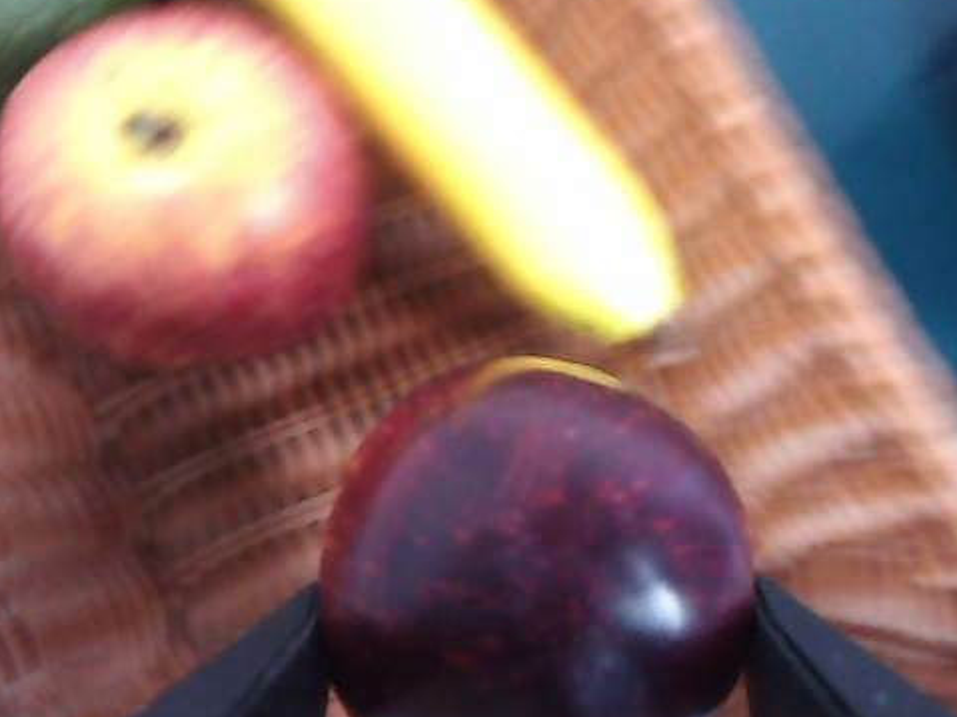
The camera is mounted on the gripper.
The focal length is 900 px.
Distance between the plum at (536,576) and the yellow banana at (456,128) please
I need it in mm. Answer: 129 mm.
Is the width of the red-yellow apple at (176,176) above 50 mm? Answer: Yes.
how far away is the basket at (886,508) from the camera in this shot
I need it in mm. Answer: 190 mm.
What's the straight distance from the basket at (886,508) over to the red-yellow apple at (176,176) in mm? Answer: 153 mm.
